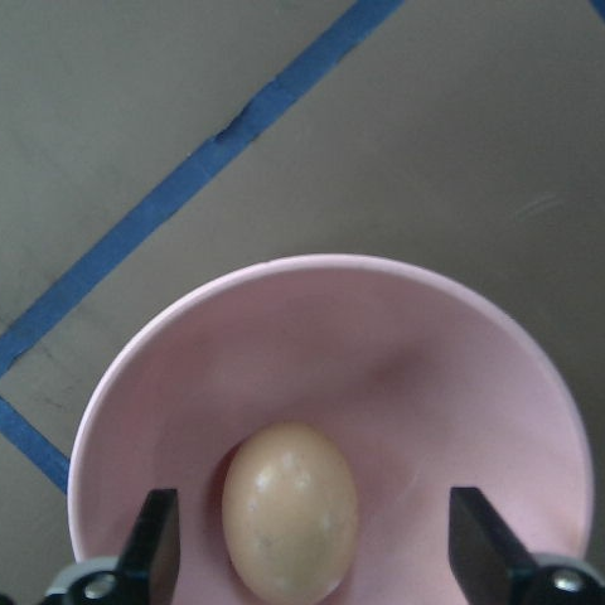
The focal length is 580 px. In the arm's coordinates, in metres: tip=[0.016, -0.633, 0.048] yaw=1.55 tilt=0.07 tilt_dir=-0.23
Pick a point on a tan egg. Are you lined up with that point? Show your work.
Tan egg: pixel (290, 504)
Spot straight below the gripper: (309, 495)
Error right in the picture ~ -0.006 m
Error up in the picture ~ -0.003 m
Picture right, in the arm's axes = (cos(yaw), sin(yaw)) = (cos(1.55), sin(1.55)) = (0.021, 1.000)
Picture up, in the arm's axes = (-sin(yaw), cos(yaw)) = (-1.000, 0.021)
Move = error right * picture right + error up * picture up = -0.006 * (0.021, 1.000) + (-0.003) * (-1.000, 0.021) = (0.003, -0.006) m
Goal = tip + move = (0.016, -0.633) + (0.003, -0.006) = (0.019, -0.639) m
Length of the move = sqrt(0.003**2 + (-0.006)**2) = 0.007 m
Lined up (within 0.02 m)? 0.007 < 0.02, so yes
